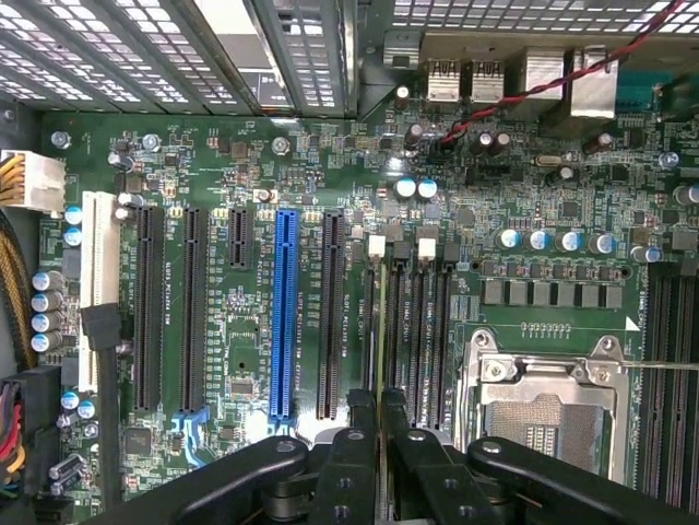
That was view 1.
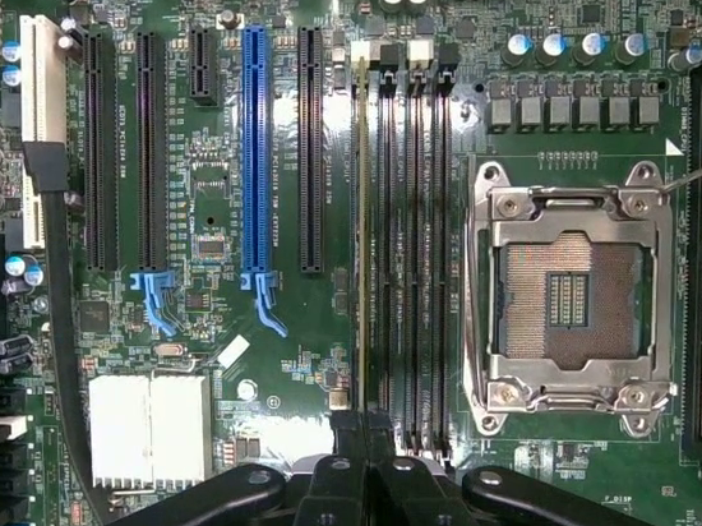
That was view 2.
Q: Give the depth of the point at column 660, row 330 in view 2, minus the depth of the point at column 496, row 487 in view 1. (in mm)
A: 95 millimetres
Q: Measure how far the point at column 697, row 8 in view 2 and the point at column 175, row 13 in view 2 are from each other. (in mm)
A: approx. 195 millimetres
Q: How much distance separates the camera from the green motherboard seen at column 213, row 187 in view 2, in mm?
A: approx. 192 millimetres
